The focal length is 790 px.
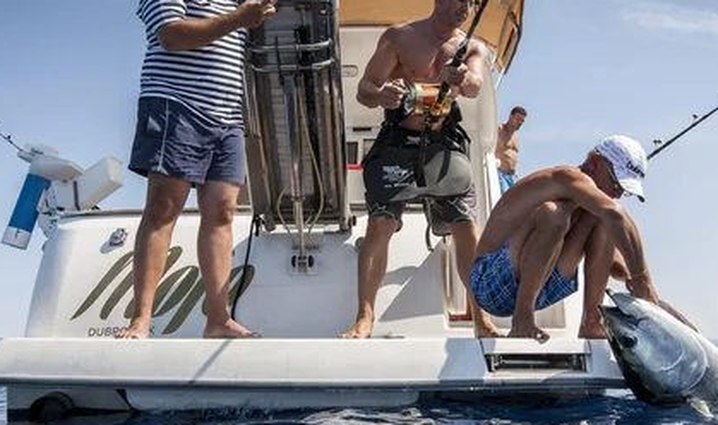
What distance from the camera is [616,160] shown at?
3.87m

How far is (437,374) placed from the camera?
10.6 ft

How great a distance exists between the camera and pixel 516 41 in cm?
655

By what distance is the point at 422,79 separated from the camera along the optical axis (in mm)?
4305

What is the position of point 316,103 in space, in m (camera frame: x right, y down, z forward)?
(-0.22, -0.55, 3.97)

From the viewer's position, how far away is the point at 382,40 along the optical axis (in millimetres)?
4265

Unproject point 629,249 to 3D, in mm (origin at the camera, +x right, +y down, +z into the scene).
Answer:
(1224, 165, 3536)

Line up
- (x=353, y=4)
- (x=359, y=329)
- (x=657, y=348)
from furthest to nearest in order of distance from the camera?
(x=353, y=4) → (x=359, y=329) → (x=657, y=348)

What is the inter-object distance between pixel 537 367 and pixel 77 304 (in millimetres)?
2615

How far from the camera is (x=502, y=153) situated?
346 inches

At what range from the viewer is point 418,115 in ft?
13.7

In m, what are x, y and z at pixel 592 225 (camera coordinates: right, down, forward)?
(1.18, 0.06, 3.97)

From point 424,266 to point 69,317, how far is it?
2023mm

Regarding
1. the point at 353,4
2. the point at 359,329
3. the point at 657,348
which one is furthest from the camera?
the point at 353,4

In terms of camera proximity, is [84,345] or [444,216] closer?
[84,345]

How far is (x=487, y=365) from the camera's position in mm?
3264

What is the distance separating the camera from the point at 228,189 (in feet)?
12.4

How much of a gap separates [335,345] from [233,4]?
171 centimetres

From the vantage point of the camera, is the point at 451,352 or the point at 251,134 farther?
the point at 251,134

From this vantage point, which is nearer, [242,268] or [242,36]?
[242,36]

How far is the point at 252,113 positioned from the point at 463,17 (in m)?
1.27

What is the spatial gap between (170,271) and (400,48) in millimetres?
1835

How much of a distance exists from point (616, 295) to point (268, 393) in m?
1.57
